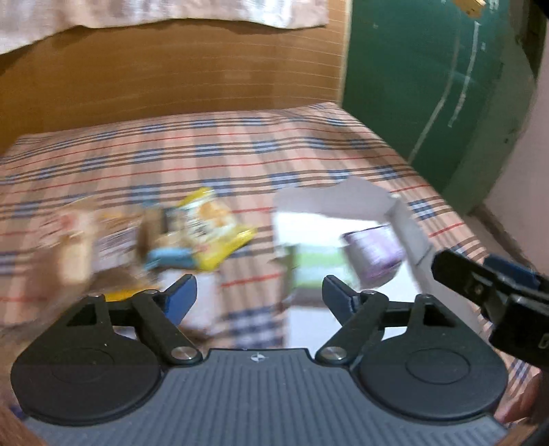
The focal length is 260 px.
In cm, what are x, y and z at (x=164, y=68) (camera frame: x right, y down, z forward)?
(-27.1, -41.6, 53.8)

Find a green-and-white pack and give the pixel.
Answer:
[316,268]

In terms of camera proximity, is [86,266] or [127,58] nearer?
[86,266]

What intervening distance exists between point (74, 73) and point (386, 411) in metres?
0.906

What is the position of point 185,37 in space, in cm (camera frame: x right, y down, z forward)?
(-20.4, -47.2, 48.1)

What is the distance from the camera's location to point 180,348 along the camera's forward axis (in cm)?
6.5

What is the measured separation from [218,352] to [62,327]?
0.056 meters

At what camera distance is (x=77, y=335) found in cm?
5.8

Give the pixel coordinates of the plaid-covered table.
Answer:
(240, 150)

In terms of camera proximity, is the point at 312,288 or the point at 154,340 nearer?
the point at 154,340

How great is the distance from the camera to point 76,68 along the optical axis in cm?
47.9

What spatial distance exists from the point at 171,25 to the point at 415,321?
2.338 ft

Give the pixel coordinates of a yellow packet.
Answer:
[213, 229]

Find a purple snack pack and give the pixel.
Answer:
(372, 254)

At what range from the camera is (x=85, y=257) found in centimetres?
17.0

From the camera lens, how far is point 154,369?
0.052m

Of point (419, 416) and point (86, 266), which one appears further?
point (86, 266)

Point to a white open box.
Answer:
(405, 219)

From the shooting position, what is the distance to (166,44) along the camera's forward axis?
488 mm

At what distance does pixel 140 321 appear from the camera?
7.9 centimetres

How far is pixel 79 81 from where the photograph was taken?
0.513m

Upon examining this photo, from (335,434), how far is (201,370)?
0.035 m
